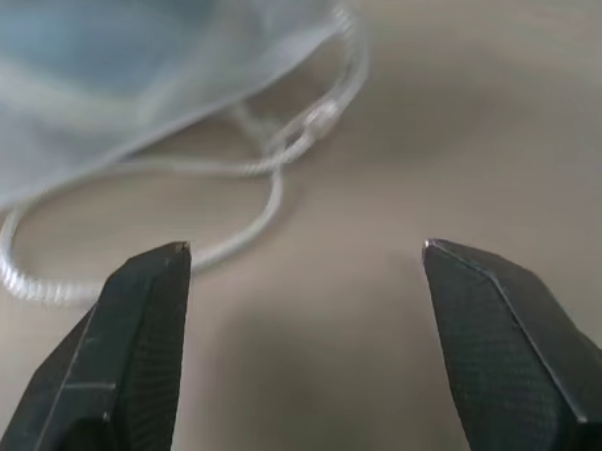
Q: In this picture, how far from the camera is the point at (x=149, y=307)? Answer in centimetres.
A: 7.1
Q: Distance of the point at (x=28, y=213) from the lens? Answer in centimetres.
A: 13.9
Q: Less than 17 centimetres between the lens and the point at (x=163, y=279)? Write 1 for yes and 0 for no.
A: 1
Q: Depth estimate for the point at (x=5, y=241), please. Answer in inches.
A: 5.2
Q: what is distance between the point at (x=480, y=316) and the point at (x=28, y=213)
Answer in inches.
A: 4.7
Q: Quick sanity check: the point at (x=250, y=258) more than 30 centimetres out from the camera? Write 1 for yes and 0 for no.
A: 0
